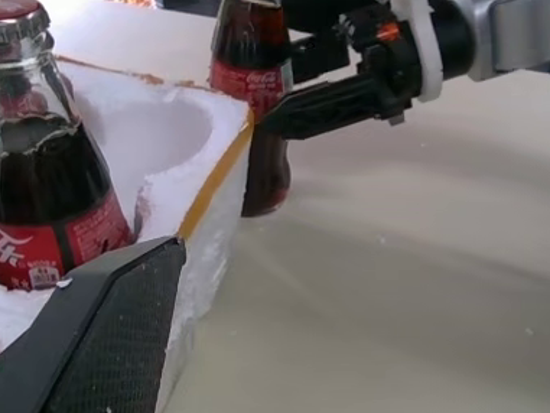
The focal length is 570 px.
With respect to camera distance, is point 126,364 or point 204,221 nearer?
point 126,364

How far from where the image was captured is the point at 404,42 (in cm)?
32.0

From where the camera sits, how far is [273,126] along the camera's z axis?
340mm

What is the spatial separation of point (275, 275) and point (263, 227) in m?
0.04

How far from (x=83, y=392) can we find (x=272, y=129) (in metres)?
0.28

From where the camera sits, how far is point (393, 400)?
285 millimetres

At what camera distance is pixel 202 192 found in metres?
0.26

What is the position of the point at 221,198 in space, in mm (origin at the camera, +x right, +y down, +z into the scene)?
(-27, -4, 297)

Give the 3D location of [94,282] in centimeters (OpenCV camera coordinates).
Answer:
(-2.4, 1.0, 7.8)

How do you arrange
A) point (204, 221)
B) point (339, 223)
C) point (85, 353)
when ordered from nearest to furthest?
1. point (85, 353)
2. point (204, 221)
3. point (339, 223)

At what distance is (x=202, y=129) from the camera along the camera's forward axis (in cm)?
30.4

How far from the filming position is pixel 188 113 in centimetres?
31.5

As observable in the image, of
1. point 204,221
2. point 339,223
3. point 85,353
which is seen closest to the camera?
point 85,353

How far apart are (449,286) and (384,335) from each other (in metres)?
0.06

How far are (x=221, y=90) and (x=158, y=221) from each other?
130 millimetres

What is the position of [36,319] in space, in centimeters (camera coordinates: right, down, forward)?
(-2.9, 1.4, 7.2)

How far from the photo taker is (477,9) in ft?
1.04

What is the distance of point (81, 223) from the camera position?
0.727 ft

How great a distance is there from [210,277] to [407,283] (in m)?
0.12

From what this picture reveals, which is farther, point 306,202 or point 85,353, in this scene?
point 306,202

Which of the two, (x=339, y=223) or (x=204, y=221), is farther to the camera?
(x=339, y=223)

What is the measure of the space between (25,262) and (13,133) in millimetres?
49

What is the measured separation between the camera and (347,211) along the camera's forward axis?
1.315 feet
